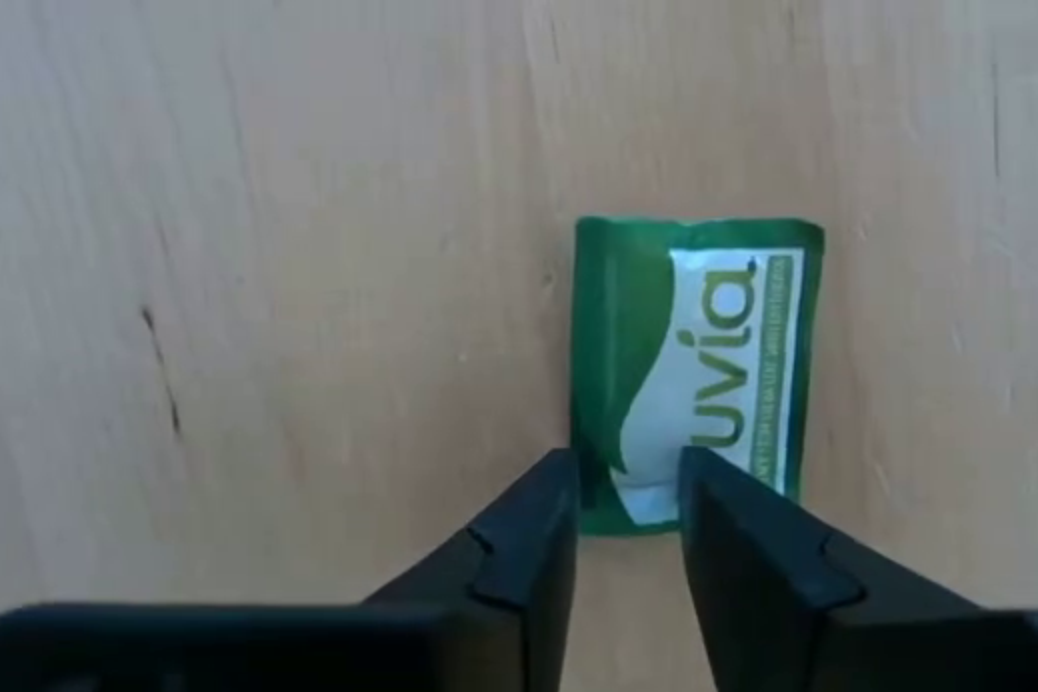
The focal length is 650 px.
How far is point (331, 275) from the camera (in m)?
0.09
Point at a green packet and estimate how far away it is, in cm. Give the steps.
Location: (693, 313)
Edge pixels: (573, 374), (807, 379)
Size in pixels = √((807 - 573)² + (379 - 374)²) = 234 px
Physical size ≈ 3.2 cm
Distance = focal length × physical size / size in pixels = 650 × 3.2 / 234 = 8.9 cm
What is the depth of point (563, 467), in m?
0.09
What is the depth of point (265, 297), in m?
0.09
